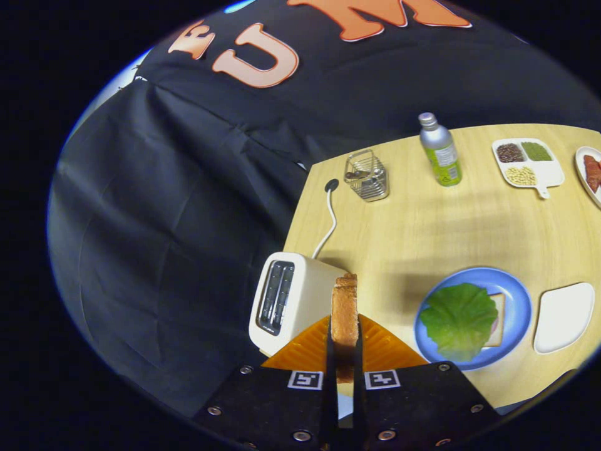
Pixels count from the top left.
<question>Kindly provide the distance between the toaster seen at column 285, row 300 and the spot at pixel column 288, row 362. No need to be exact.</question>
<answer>approximately 25 centimeters</answer>
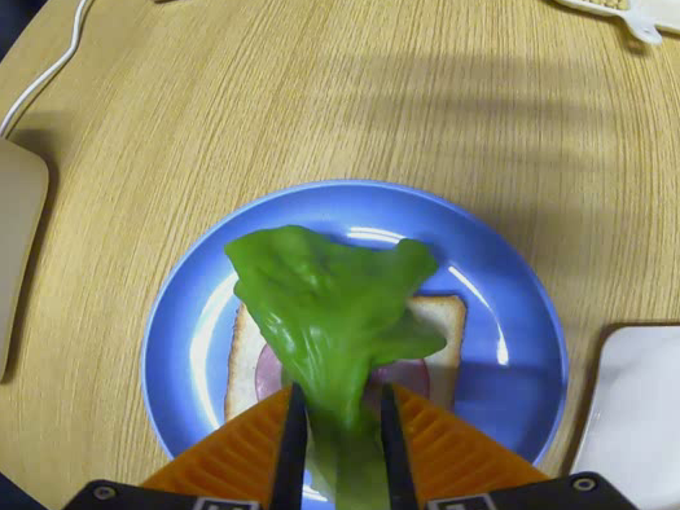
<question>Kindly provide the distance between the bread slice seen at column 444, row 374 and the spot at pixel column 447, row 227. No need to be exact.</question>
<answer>approximately 8 centimeters</answer>
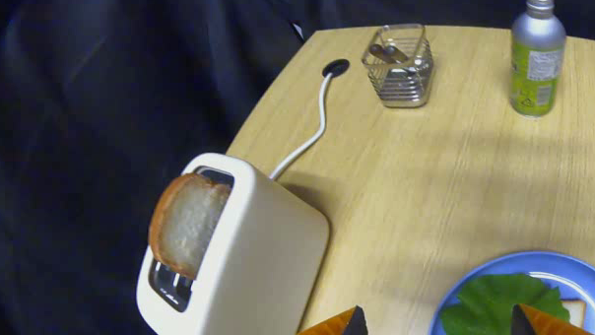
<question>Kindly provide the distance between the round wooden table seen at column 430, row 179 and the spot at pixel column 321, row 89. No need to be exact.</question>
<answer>approximately 29 centimeters</answer>
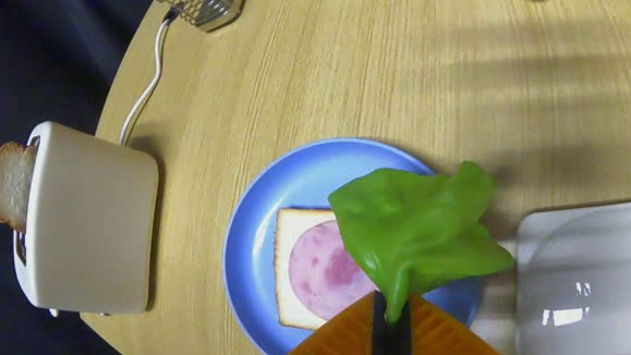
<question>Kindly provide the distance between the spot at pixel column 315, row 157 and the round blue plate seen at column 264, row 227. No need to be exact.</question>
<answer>approximately 8 centimeters</answer>
